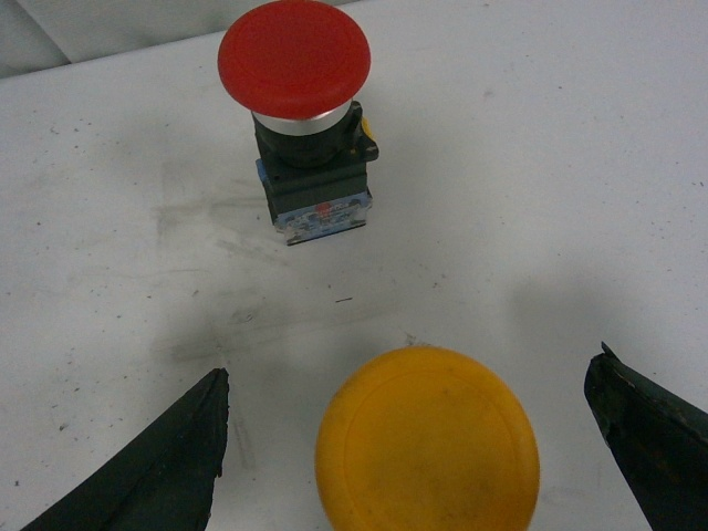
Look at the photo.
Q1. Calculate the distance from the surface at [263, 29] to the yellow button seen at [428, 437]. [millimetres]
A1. 101 millimeters.

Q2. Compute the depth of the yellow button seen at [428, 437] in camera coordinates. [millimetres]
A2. 74 millimeters.

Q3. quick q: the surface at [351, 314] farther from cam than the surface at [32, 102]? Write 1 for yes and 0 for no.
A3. 0

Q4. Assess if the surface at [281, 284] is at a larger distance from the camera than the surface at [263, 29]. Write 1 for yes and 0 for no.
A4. 1

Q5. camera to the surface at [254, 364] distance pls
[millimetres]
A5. 152 millimeters.

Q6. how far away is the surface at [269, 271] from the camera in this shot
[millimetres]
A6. 166 millimeters.

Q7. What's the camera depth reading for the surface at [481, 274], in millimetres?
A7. 166 millimeters.

